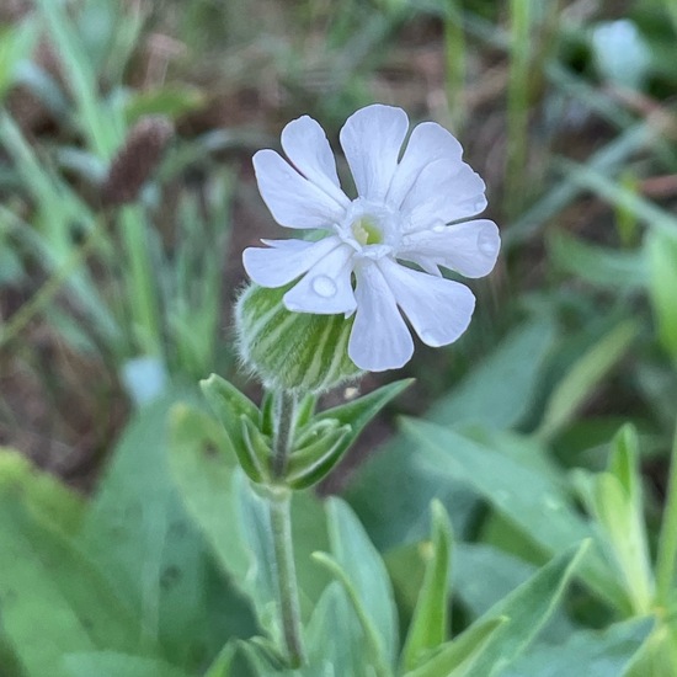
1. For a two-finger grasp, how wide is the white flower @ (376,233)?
~25 millimetres
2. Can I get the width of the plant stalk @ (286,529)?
~2 millimetres
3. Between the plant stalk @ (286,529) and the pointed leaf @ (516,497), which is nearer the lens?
The plant stalk
